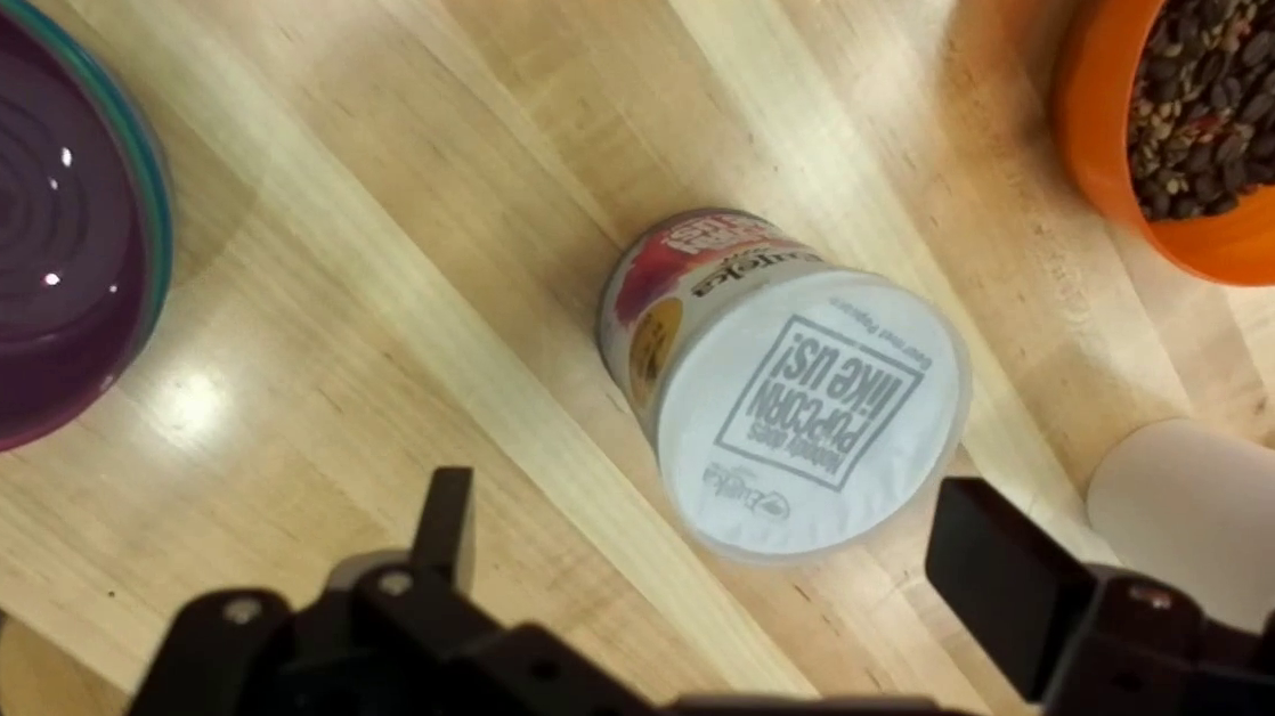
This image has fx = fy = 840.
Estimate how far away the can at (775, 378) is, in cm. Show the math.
Actual size: about 7.4 cm
Edges: (698, 537), (831, 263)
Size in pixels = sqrt((831 - 698)^2 + (537 - 263)^2) = 305 px
Distance = focal length * actual size / size in pixels = 840 * 7.4 / 305 = 20.4 cm
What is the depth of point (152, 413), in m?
0.279
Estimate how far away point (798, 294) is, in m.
0.191
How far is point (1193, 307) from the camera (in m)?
0.306
